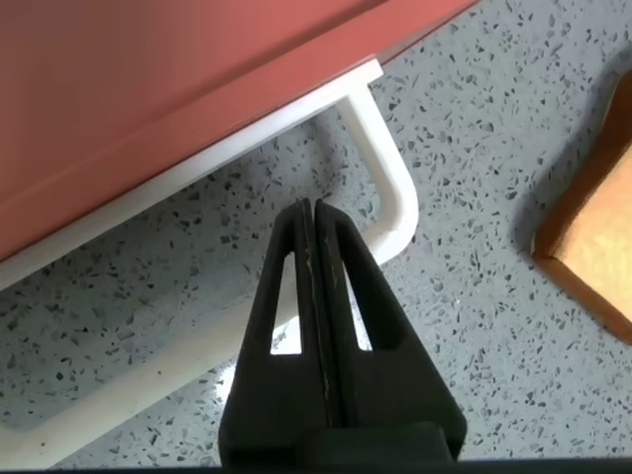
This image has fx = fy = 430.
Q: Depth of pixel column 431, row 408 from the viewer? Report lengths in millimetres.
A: 67mm.
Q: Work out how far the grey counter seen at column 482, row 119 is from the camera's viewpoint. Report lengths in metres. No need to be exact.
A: 0.19m.
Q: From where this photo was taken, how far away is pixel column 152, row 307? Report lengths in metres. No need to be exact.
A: 0.15m.
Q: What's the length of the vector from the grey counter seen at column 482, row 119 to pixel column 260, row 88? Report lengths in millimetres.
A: 129mm.
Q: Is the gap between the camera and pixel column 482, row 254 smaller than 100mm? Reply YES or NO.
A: NO.
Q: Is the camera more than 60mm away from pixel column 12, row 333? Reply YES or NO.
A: YES.
